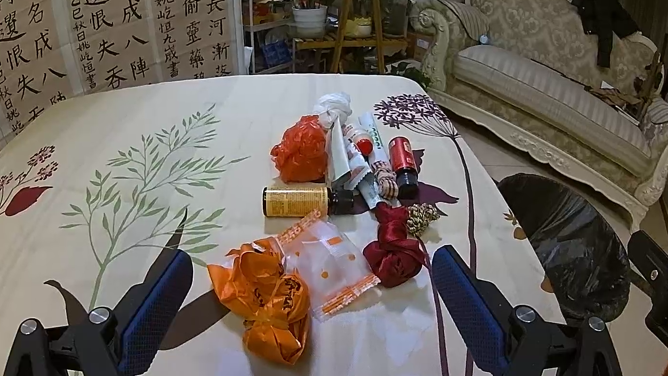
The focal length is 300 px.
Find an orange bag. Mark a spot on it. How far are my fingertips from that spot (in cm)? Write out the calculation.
Where the fingertips would meet: at (310, 247), depth ≈ 13.1 cm
Orange bag: at (300, 158), depth ≈ 26.1 cm
Ahead = object depth − fingertip depth = 26.1 − 13.1 = 13.0 cm
Right of the fingertips ≈ -0.9 cm
Down from the fingertips ≈ -4.5 cm
Distance = √(ahead² + right² + down²) = √(13.0² + (-0.9)² + (-4.5)²) = 13.8 cm
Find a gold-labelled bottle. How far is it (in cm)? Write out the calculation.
Position in the image: (295, 199)
Edge pixels: (262, 200), (352, 200)
Size in pixels = 352 − 262 = 90 px
True size ≈ 7.2 cm
Depth = focal length × true size ÷ size in pixels = 300 × 7.2 ÷ 90 = 24.0 cm
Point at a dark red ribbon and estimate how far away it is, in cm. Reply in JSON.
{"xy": [394, 256], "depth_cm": 18.3}
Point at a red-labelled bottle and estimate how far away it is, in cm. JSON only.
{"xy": [402, 158], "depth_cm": 27.2}
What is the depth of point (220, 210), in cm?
24.7
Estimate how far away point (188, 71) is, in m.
0.987
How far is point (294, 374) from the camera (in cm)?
14.3
